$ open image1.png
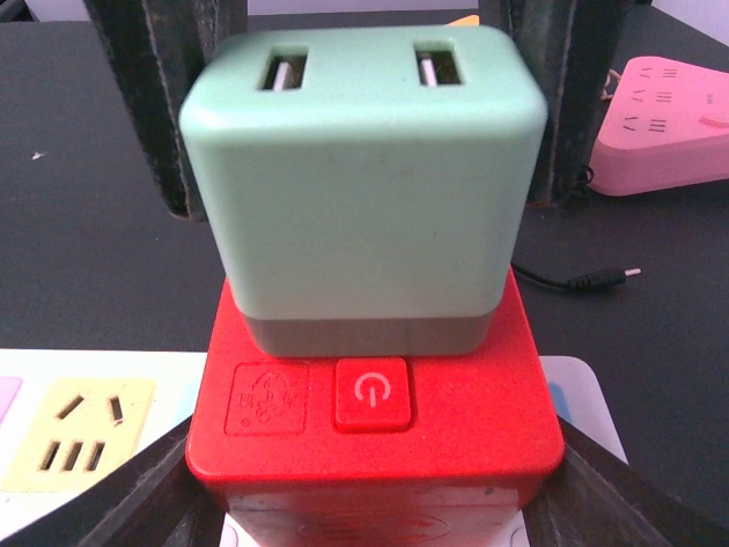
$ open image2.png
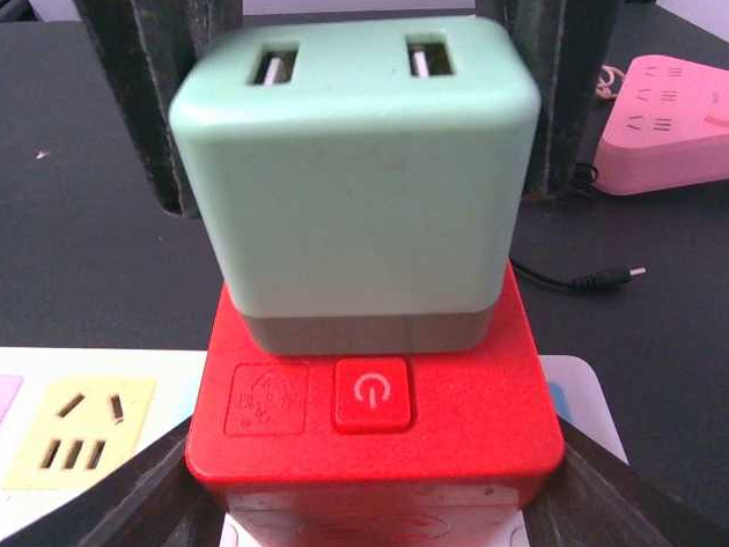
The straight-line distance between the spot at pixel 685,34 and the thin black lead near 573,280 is 429 millimetres.
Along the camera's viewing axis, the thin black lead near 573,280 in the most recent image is 215 millimetres out.
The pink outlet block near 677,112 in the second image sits 265 millimetres from the camera.
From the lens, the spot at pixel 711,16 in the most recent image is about 510 millimetres away.
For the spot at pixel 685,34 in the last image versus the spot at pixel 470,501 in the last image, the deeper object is the spot at pixel 685,34 in the last image.
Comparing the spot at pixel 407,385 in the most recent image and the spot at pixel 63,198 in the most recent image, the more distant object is the spot at pixel 63,198 in the most recent image.
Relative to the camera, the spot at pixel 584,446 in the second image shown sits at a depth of 70 millimetres.
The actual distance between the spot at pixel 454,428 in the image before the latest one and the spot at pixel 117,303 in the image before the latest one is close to 180 millimetres.
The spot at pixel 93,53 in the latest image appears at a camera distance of 391 millimetres.
